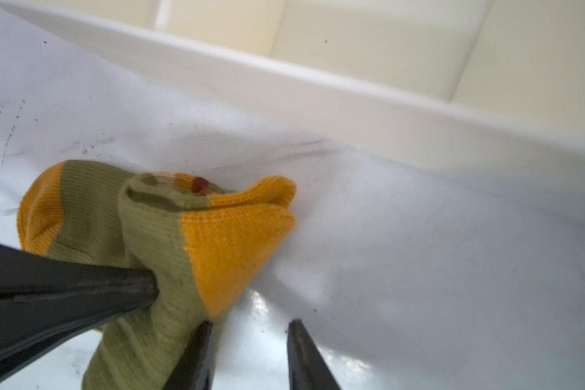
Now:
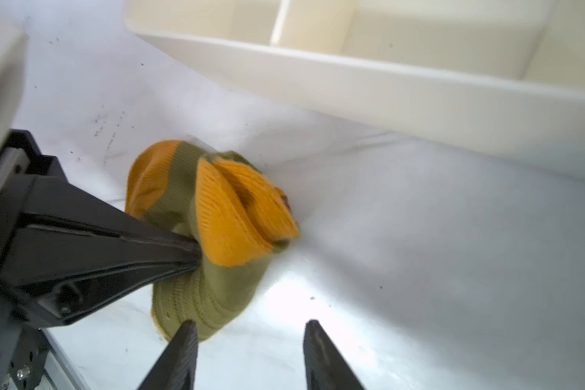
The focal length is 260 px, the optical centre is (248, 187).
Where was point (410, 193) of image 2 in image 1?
[345, 209]
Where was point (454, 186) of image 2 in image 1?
[389, 202]
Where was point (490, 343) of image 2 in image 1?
[419, 365]
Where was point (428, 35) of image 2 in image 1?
[365, 32]
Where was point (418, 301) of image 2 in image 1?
[353, 324]
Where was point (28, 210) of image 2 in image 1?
moved
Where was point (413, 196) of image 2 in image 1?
[348, 212]
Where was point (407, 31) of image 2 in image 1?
[343, 26]
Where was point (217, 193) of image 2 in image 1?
moved
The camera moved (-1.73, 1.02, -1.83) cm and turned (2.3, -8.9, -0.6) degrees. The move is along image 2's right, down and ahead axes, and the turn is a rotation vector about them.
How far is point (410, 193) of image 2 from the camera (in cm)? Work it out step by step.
Match in image 1: (345, 209)
Lens distortion: small
Corrected for the turn = (345, 209) rotated by (-2.3, 8.9, 0.6) degrees = (395, 223)
Disparity in y = 223 - 193 = 30 px
Pixels from centre = 223 - 187 = 36 px
Depth = (focal length · move down - pixels from centre · move ahead) / disparity = (260 · 1.02 - 36 · (-1.83)) / 30 = (265.2 - (-65.88)) / 30 = 331.08 / 30 = 11.0 cm
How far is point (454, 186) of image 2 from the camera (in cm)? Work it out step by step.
Match in image 1: (389, 202)
Lens distortion: small
Corrected for the turn = (389, 202) rotated by (-2.3, 8.9, 0.6) degrees = (447, 217)
Disparity in y = 217 - 186 = 31 px
Pixels from centre = 217 - 187 = 30 px
Depth = (focal length · move down - pixels from centre · move ahead) / disparity = (260 · 1.02 - 30 · (-1.83)) / 31 = (265.2 - (-54.9)) / 31 = 320.1 / 31 = 10.3 cm
